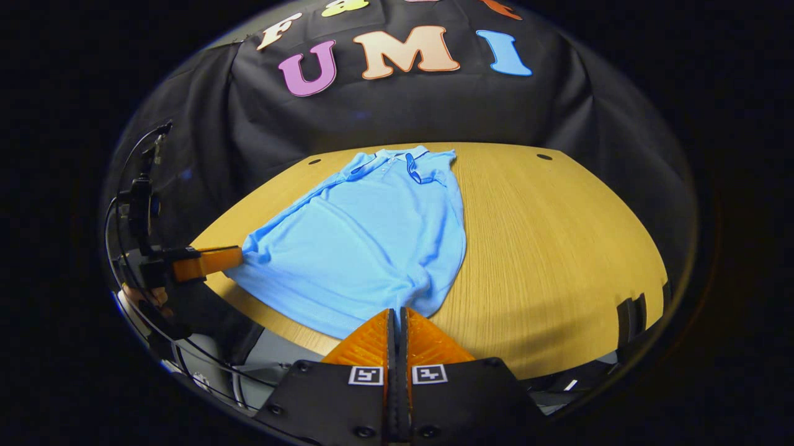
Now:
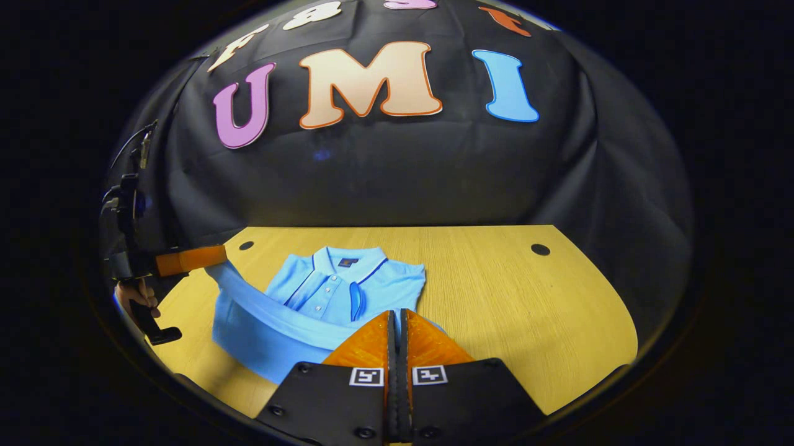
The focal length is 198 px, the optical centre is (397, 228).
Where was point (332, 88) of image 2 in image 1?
[382, 55]
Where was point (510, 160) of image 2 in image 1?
[513, 99]
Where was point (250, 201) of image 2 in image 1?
[317, 133]
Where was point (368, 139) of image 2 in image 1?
[411, 85]
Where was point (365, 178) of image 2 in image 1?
[410, 109]
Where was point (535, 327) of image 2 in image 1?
[533, 182]
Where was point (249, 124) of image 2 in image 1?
[319, 79]
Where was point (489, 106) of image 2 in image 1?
[492, 65]
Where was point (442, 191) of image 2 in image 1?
[466, 118]
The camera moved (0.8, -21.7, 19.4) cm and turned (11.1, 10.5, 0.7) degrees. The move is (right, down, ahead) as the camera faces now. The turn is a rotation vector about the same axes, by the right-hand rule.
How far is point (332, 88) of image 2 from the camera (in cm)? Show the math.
Match in image 1: (382, 55)
Lens distortion: too large to triangulate
Estimated depth: about 35.1 cm
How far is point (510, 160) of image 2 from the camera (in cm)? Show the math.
Match in image 1: (513, 99)
Lens distortion: too large to triangulate
Estimated depth: about 44.3 cm
